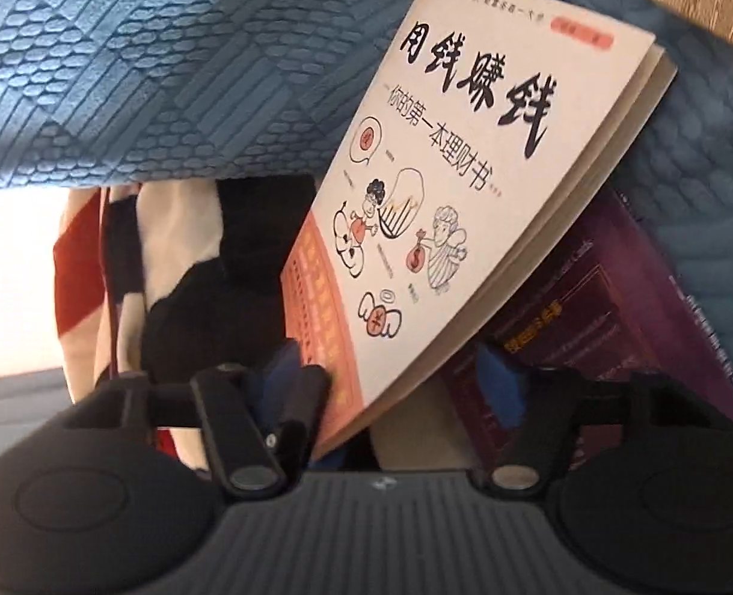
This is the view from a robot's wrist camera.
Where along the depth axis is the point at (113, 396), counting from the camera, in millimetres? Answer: about 80 mm
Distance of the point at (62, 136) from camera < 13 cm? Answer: no
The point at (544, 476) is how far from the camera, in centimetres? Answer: about 5.8 cm
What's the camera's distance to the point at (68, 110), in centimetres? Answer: about 21.9 cm
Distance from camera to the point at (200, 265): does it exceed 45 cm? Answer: no
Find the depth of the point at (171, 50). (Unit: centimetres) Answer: about 21.4 cm
